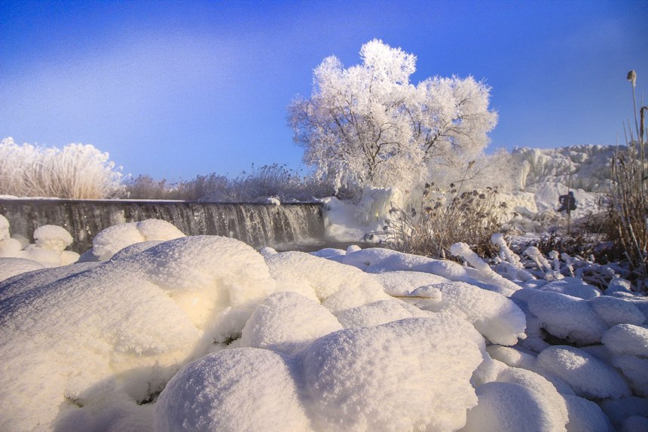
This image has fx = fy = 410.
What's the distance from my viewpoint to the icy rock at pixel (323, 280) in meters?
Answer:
2.36
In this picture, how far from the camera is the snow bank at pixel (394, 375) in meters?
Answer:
1.69
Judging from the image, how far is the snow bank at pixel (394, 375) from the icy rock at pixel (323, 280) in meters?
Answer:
0.79
